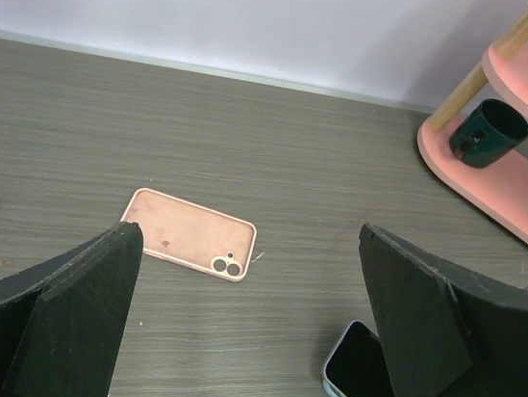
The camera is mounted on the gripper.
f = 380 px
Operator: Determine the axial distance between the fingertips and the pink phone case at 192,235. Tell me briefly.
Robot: 6.9 inches forward.
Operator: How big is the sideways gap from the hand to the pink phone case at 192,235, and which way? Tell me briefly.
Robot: 3.0 inches left, roughly.
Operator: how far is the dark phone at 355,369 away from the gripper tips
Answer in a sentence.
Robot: It measures 13.2 inches.
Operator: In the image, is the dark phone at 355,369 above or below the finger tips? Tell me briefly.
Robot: In the image, the dark phone at 355,369 is below the finger tips.
